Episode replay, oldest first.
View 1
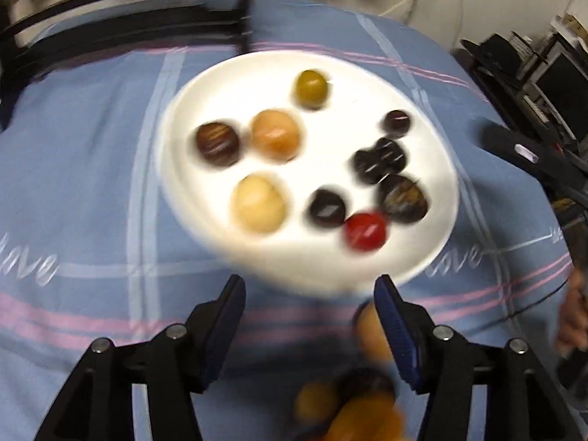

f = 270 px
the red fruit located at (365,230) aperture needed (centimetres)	3
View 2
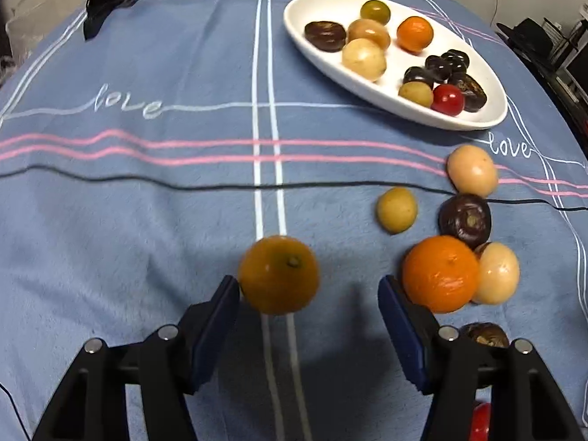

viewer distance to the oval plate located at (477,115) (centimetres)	22
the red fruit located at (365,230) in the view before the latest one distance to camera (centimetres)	18
